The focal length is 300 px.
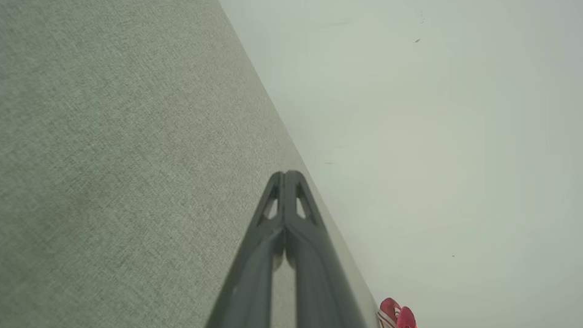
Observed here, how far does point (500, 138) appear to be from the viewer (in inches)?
24.64

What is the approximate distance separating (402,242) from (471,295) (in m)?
0.30

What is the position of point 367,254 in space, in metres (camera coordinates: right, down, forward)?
(0.207, 0.246, 0.803)

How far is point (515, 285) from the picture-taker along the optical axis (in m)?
0.82

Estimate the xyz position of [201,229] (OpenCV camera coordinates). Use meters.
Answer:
(-0.067, 0.050, 0.221)

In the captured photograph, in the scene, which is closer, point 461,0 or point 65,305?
point 65,305

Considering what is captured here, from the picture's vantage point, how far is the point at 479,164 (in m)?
0.66

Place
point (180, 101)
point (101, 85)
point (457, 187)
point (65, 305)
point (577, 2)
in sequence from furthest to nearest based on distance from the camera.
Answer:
point (457, 187), point (577, 2), point (180, 101), point (101, 85), point (65, 305)

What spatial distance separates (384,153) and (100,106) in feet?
1.91

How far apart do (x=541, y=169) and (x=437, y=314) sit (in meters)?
0.53

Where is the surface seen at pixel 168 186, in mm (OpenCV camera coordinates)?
(-86, 16, 204)

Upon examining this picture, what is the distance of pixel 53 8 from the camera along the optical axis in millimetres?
170

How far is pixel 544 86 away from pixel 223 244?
2.178ft

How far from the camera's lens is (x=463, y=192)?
2.274ft

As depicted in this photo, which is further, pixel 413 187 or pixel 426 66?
pixel 413 187

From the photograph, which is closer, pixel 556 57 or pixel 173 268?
pixel 173 268

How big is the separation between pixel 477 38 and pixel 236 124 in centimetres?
48.3

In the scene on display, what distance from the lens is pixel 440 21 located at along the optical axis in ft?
1.75

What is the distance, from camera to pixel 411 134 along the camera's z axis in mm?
636

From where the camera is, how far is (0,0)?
143 mm

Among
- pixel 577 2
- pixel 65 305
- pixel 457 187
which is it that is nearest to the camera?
pixel 65 305

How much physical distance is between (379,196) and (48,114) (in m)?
0.67

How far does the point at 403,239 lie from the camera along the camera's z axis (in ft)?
2.53
